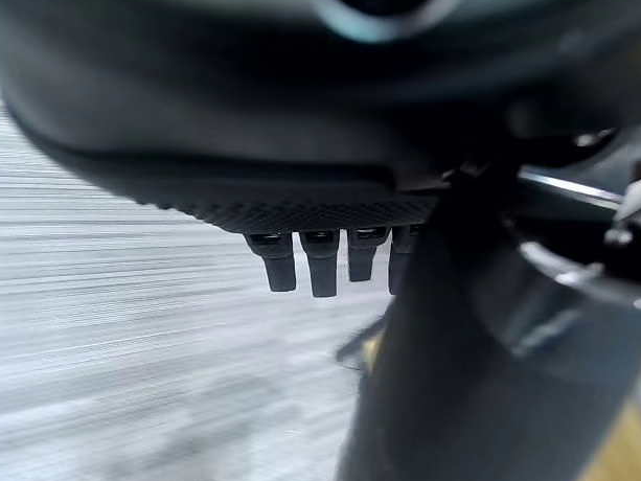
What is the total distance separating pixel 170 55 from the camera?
4.4 cm

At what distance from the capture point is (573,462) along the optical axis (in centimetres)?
5.8

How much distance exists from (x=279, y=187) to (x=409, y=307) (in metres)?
0.037

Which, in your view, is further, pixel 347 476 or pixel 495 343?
pixel 347 476

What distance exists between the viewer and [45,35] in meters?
0.044

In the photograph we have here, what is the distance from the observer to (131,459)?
1.915ft

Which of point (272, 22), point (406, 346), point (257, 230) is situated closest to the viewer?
point (272, 22)

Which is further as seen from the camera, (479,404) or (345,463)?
(345,463)

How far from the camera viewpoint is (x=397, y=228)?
0.443ft

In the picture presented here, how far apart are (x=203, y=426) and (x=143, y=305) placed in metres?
0.268

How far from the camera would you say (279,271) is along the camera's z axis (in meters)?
0.167

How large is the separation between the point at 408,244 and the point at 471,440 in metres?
0.090

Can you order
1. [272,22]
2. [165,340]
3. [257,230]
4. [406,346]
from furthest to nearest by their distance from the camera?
1. [165,340]
2. [257,230]
3. [406,346]
4. [272,22]

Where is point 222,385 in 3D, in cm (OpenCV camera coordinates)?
(-20.4, 30.2, 66.3)

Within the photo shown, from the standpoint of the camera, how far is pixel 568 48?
41 millimetres

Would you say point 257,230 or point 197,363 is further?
point 197,363

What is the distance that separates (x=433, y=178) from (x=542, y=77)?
0.022 metres

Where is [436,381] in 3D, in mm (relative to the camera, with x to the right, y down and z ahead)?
(24, 29, 62)

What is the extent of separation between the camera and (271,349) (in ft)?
2.336

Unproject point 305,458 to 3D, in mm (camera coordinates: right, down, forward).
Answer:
(-33, 502, 711)

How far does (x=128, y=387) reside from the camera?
1.960ft

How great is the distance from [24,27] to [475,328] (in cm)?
7.9

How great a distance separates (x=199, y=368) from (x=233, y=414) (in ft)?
0.407
